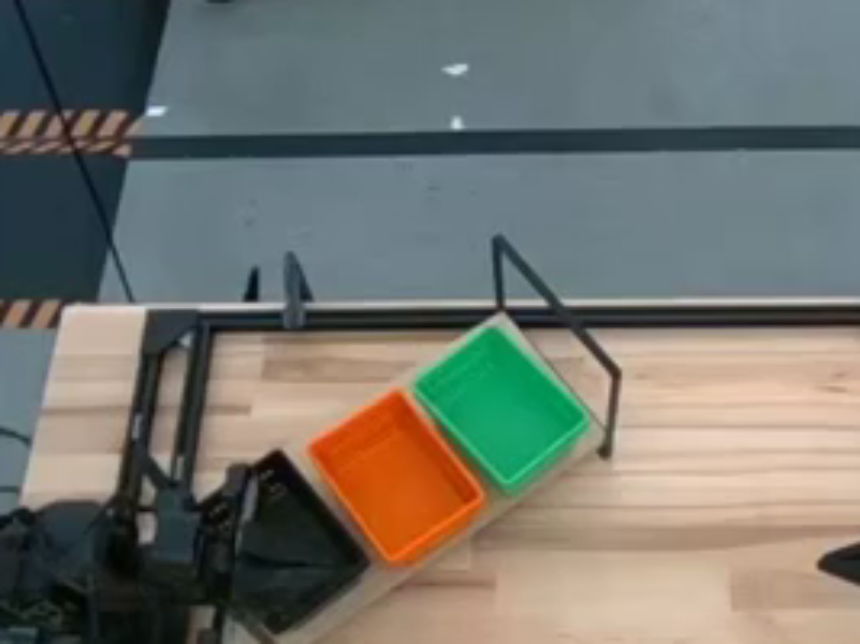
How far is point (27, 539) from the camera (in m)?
0.780
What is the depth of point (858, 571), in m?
0.879
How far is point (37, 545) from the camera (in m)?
0.777
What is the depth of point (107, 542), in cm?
79.9
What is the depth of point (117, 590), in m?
0.841
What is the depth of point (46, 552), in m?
0.771
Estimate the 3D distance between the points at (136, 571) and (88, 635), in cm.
11.5
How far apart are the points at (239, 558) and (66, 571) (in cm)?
13.3
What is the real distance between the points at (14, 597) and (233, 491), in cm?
19.8
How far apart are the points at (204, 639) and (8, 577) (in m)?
0.195
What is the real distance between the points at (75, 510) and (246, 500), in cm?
14.0
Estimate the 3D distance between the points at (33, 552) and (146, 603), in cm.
10.3
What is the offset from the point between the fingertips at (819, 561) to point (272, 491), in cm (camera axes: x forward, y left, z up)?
2.0, 48.3, 6.1
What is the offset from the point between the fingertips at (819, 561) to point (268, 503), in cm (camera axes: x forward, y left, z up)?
1.5, 48.5, 5.0
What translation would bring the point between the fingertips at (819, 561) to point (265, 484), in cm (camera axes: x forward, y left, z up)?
0.4, 48.5, 6.7
